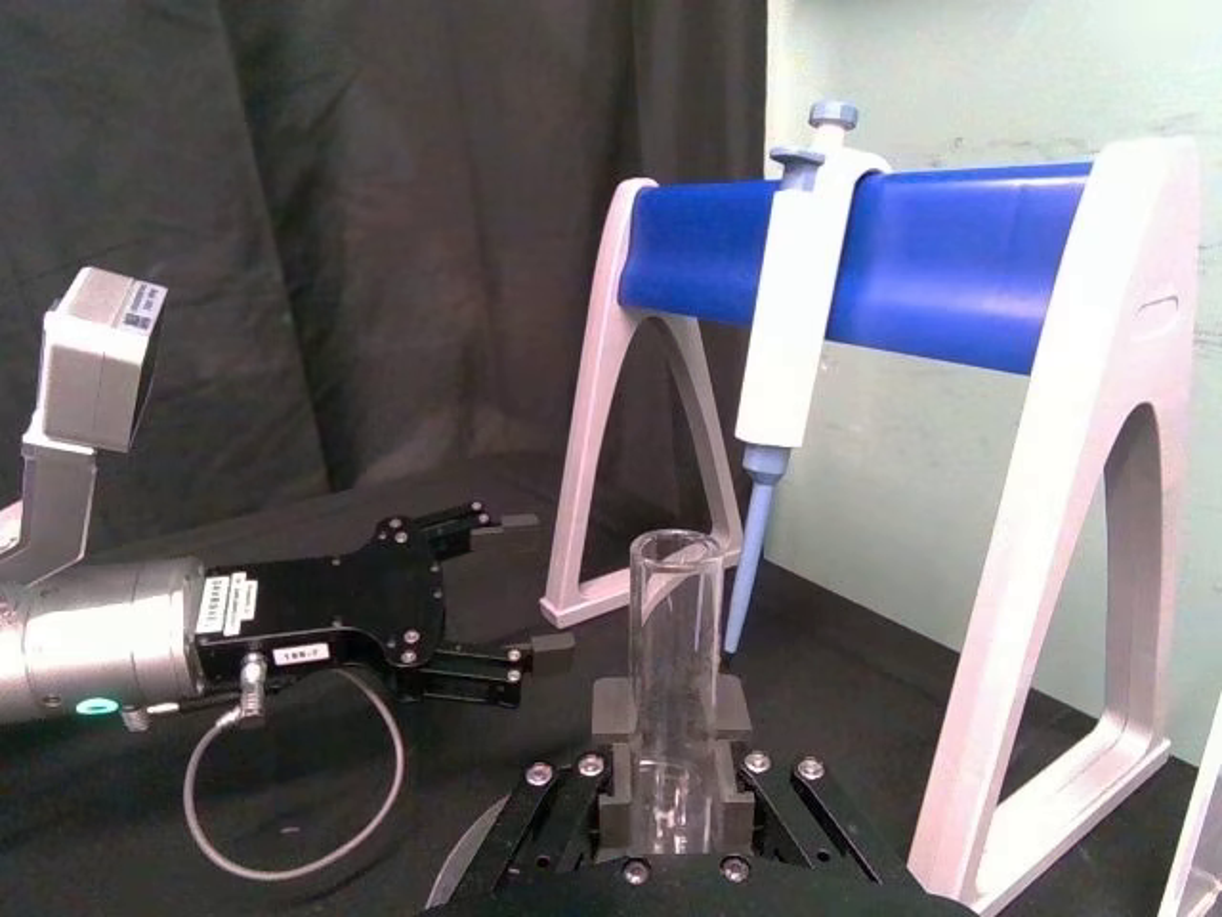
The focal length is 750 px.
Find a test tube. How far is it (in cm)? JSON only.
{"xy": [676, 568], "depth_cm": 13.4}
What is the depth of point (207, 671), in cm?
30.0
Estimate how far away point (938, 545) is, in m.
0.80
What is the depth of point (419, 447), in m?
0.79
